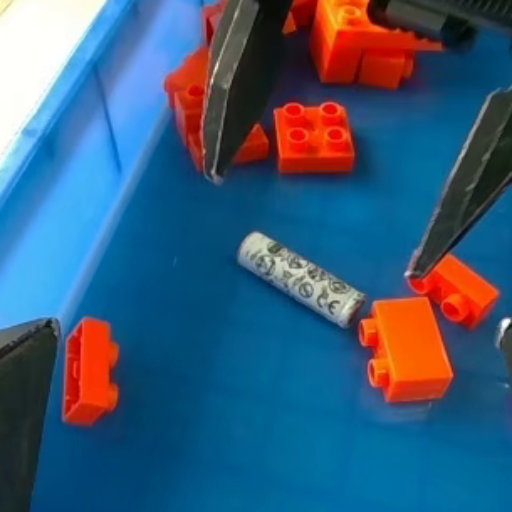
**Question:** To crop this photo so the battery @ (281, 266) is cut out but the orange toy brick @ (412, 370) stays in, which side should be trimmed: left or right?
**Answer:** left

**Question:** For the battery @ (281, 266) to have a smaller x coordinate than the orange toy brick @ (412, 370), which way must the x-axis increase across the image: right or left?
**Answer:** right

